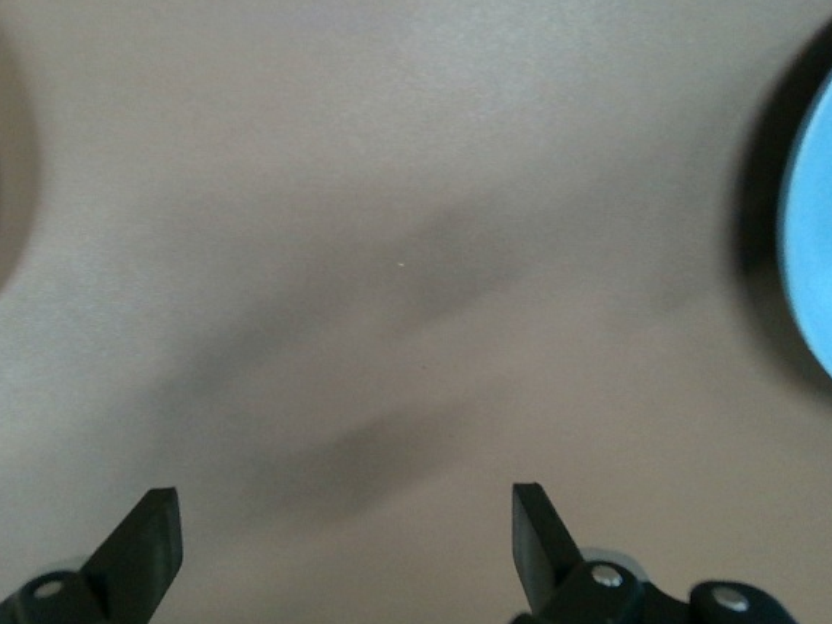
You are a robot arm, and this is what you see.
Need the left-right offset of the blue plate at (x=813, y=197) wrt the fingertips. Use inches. 6.9in to the right
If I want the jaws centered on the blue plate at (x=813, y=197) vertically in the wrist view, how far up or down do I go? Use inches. 3.5in up
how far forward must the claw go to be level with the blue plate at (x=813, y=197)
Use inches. 2.3in
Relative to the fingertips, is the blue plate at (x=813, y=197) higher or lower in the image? higher
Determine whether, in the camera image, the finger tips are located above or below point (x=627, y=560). above
